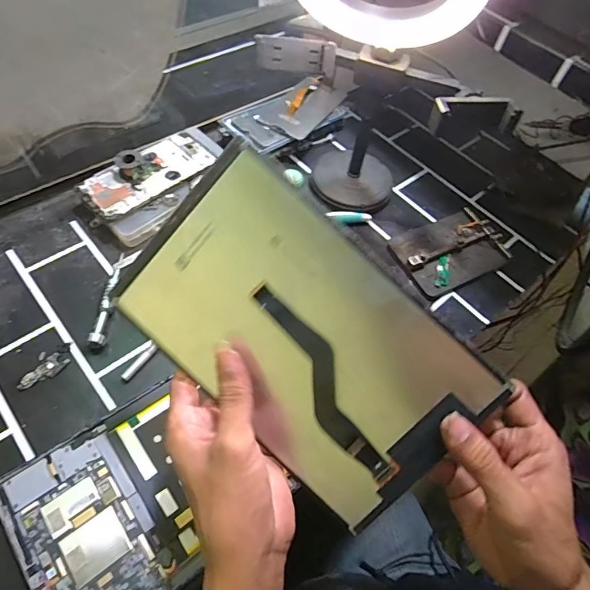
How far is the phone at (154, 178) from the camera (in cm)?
49.8
